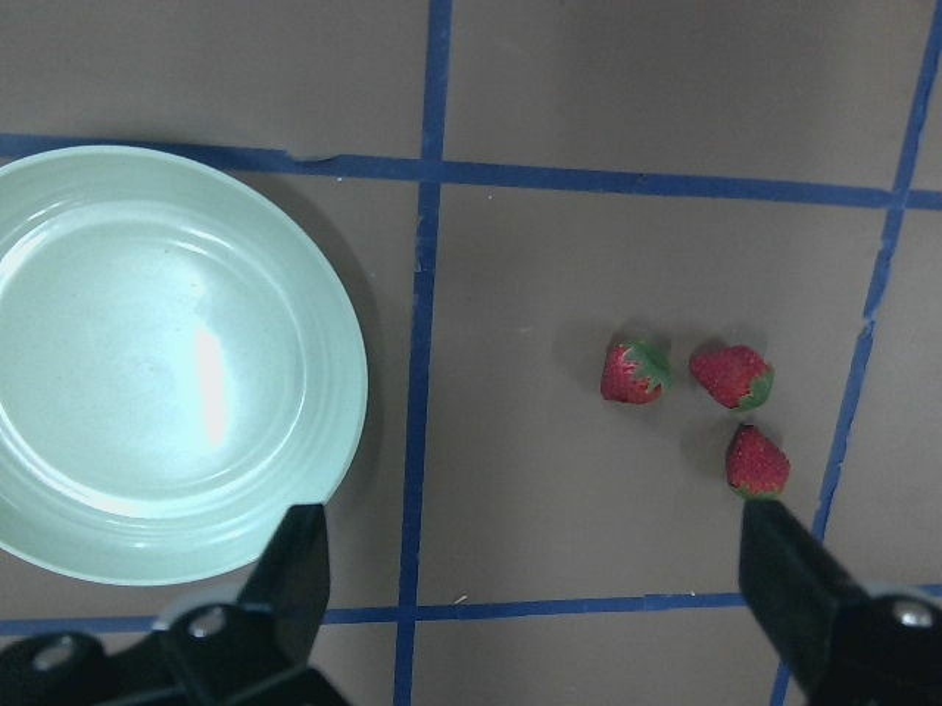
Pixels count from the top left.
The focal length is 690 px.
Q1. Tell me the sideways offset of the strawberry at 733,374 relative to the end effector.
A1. 0.106 metres right

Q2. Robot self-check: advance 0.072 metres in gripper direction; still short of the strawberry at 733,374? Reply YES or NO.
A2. YES

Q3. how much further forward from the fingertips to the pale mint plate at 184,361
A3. approx. 0.154 metres

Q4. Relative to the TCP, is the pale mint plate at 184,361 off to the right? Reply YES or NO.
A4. NO

